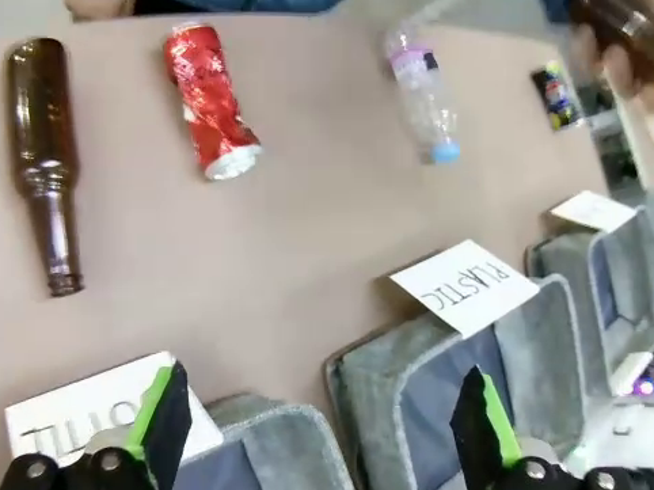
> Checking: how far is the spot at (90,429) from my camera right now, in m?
0.270 metres
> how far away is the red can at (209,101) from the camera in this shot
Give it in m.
0.394 metres
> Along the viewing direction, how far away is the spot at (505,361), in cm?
56.3 centimetres
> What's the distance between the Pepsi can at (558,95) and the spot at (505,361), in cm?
50.2 centimetres
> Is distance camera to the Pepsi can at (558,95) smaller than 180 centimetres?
yep
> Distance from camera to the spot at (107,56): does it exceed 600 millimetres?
nope
